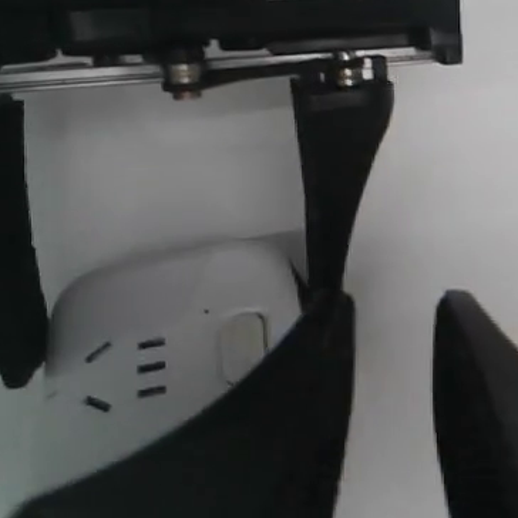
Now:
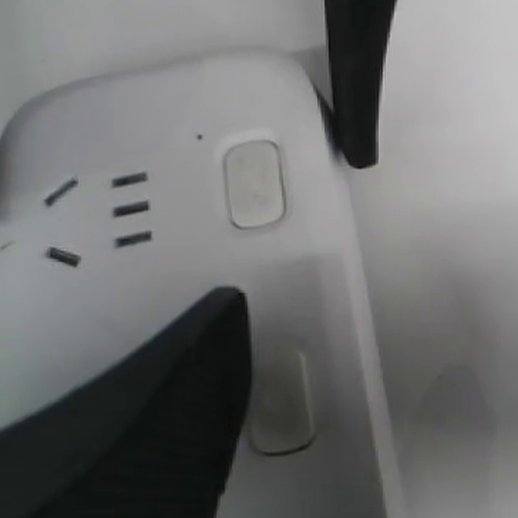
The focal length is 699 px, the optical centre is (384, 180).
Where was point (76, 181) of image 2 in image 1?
[110, 343]
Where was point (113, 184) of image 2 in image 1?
[138, 346]
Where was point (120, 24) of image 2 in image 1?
[145, 209]
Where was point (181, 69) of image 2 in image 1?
[194, 257]
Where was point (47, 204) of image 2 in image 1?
[87, 361]
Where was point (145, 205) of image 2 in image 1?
[162, 364]
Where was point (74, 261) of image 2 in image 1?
[106, 407]
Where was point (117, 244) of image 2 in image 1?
[139, 395]
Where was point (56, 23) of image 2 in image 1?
[95, 207]
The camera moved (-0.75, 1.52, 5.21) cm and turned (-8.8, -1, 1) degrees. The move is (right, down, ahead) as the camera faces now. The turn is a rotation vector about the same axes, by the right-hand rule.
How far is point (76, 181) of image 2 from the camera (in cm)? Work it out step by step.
Same point in image 1: (110, 343)
Lens distortion: small
Without the rotation = (110, 343) rotated by (8.8, 1, -1) degrees = (132, 237)
Disparity in x = 132 − 76 = 56 px
Pixels from centre = 132 − 384 = -252 px
Depth = (focal length × move right − pixels from centre × move ahead) / disparity = (699 × (-0.75) − (-252) × 5.21) / 56 = (-524.25 − (-1312.92)) / 56 = 788.67 / 56 = 14.1 cm
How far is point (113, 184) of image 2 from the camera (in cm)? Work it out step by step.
Same point in image 1: (138, 346)
Lens distortion: small
Without the rotation = (138, 346) rotated by (8.8, 1, -1) degrees = (159, 239)
Disparity in y = 239 − 184 = 55 px
Pixels from centre = 239 − 180 = 59 px
Depth = (focal length × move down − pixels from centre × move ahead) / disparity = (699 × 1.52 − 59 × 5.21) / 55 = (1062.48 − 307.39) / 55 = 755.09 / 55 = 13.7 cm
